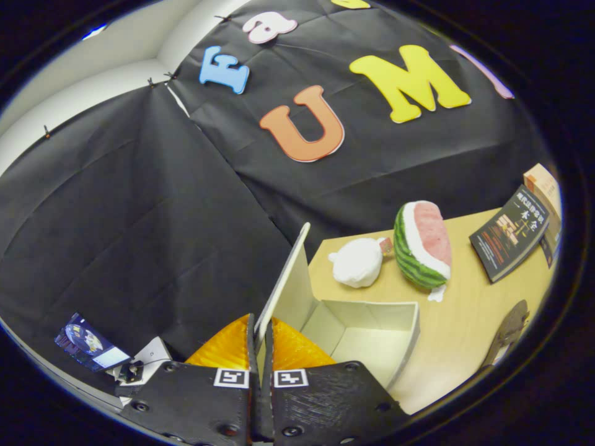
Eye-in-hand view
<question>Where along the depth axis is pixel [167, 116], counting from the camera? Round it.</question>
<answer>About 74 centimetres</answer>
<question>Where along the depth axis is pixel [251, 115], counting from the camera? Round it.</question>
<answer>About 76 centimetres</answer>
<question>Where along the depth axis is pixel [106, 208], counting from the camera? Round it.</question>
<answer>About 57 centimetres</answer>
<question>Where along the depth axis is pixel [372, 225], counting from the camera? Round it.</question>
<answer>About 82 centimetres</answer>
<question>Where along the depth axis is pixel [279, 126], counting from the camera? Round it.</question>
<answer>About 75 centimetres</answer>
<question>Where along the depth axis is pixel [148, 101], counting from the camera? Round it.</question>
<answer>About 67 centimetres</answer>
